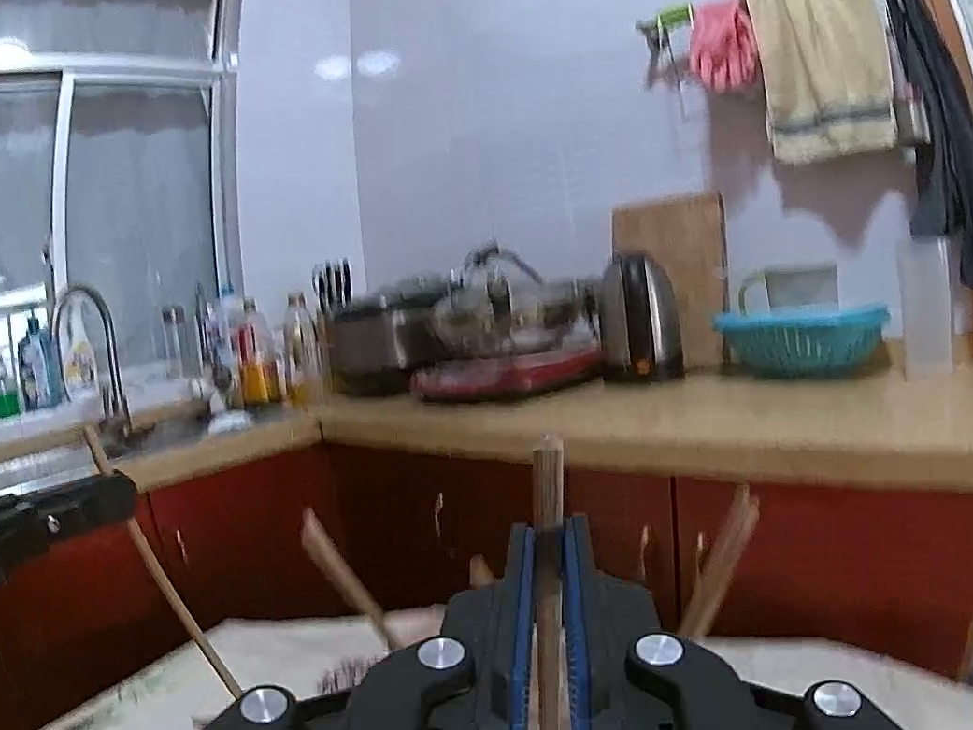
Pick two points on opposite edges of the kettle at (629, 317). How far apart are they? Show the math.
Real size ≈ 13.5 cm
Edges: (598, 321), (676, 312)
Size in pixels = √((676 − 598)² + (321 − 312)²) = 79 px
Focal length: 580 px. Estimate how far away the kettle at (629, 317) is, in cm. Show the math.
Distance = focal length × real size ÷ size in pixels = 580 × 13.5 ÷ 79 = 99.1 cm
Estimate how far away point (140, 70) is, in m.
1.183
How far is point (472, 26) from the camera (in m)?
1.349
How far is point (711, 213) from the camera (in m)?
1.068
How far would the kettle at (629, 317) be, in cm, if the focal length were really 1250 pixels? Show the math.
Distance = focal length × real size ÷ size in pixels = 1250 × 13.5 ÷ 79 = 213.6 cm
